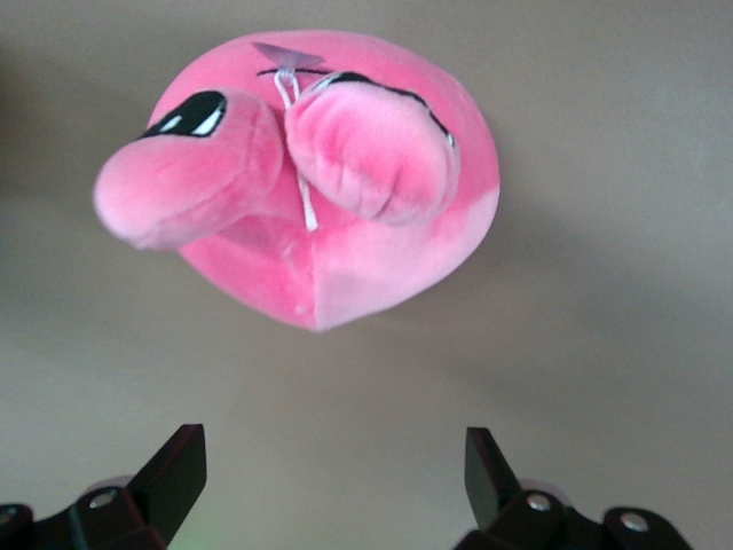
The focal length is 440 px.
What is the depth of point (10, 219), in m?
0.350
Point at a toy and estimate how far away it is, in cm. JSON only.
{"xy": [314, 166], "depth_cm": 13.1}
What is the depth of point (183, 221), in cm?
12.1
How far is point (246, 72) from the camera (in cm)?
15.6
